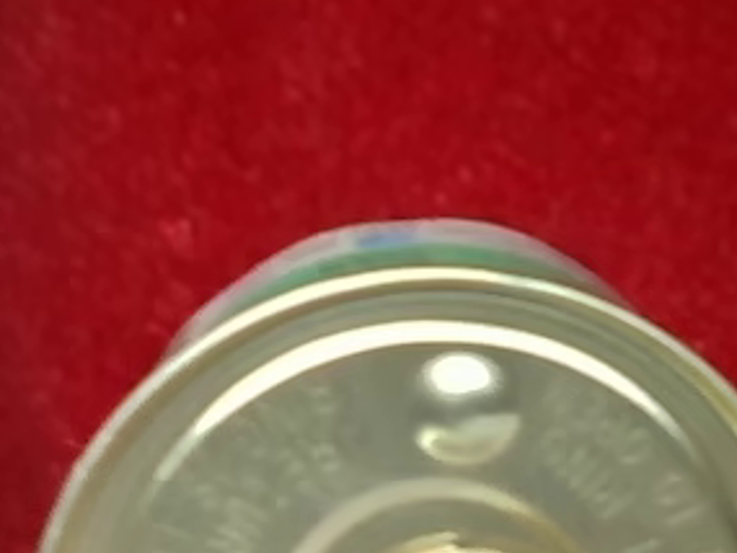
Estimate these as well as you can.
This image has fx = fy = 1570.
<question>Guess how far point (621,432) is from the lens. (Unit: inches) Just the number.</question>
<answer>5.1</answer>
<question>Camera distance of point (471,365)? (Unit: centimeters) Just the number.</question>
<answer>12.8</answer>
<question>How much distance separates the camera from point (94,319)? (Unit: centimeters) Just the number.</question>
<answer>16.2</answer>
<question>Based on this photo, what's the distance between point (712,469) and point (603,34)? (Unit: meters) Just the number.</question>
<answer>0.050</answer>
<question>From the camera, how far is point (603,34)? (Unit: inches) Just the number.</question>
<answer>6.2</answer>
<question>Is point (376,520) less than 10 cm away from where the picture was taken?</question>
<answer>No</answer>
